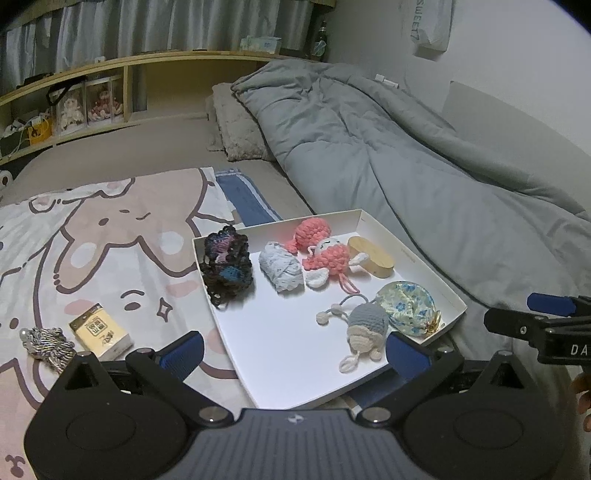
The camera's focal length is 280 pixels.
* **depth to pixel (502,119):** 574 millimetres
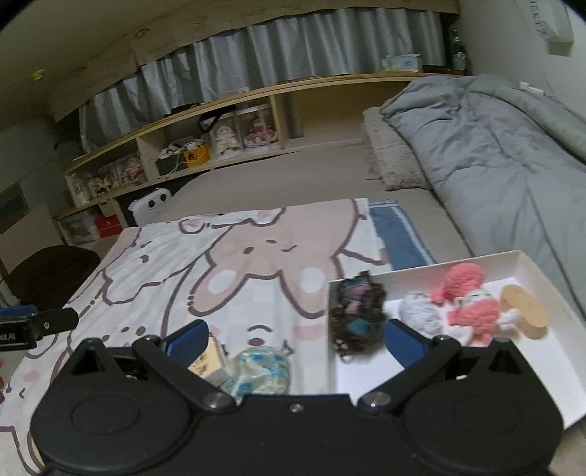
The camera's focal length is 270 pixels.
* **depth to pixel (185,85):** 1226 millimetres
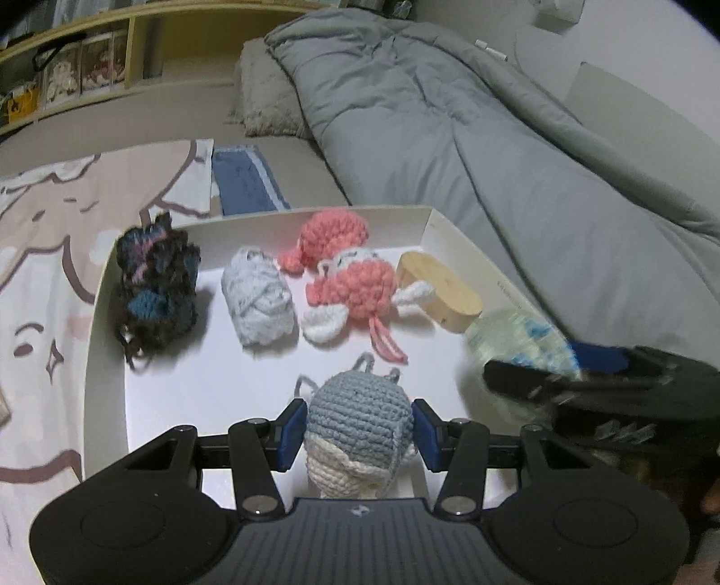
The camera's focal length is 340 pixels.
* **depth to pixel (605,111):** 486 millimetres
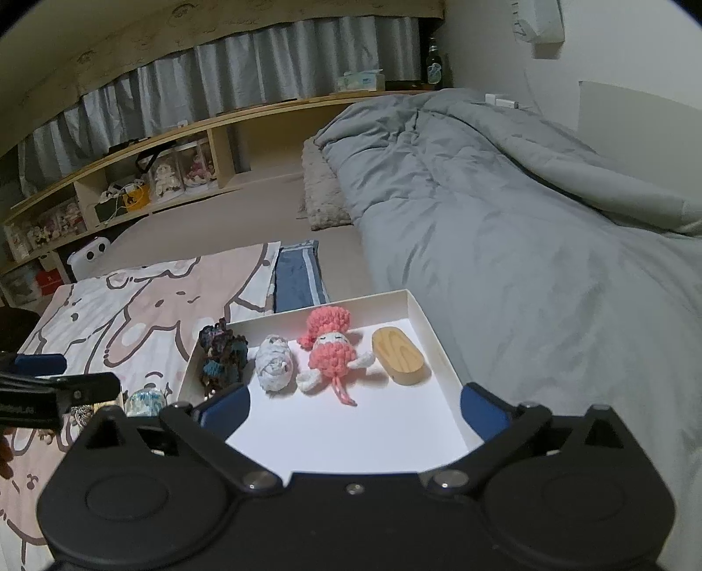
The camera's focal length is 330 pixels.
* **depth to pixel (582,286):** 280 millimetres
